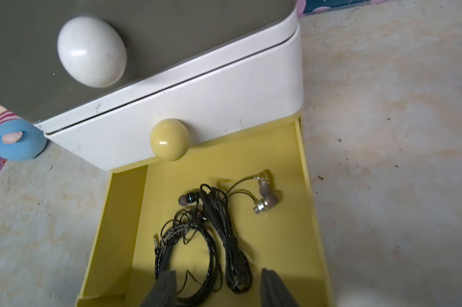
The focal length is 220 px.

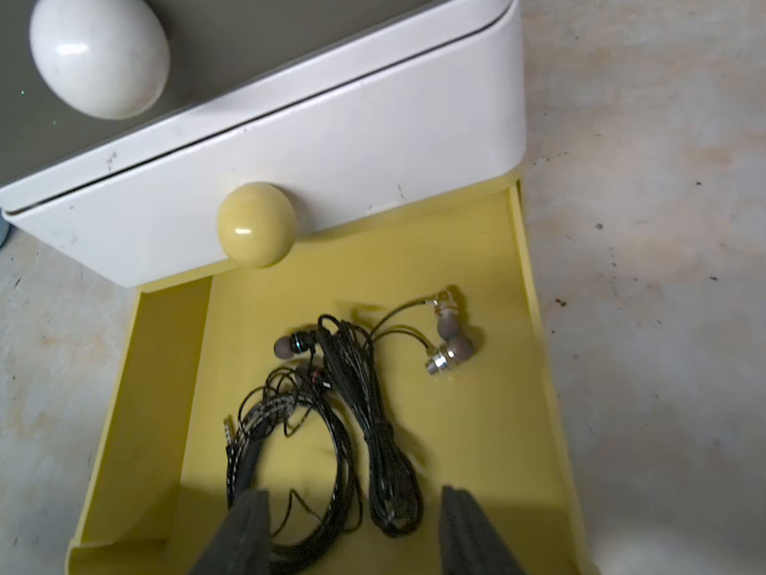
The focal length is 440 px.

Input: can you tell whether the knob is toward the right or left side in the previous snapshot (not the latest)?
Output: Left
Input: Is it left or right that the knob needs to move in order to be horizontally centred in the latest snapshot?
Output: Right
